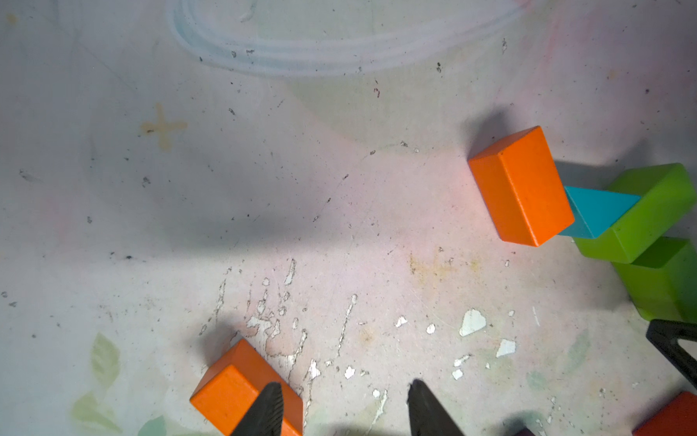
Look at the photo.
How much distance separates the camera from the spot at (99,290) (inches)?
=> ~5.9 inches
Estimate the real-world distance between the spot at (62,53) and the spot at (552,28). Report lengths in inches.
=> ~11.4 inches
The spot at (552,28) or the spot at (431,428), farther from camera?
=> the spot at (552,28)
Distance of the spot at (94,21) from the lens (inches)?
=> ~5.6 inches
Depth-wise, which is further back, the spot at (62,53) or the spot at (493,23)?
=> the spot at (493,23)
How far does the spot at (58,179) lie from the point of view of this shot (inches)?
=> ~5.6 inches
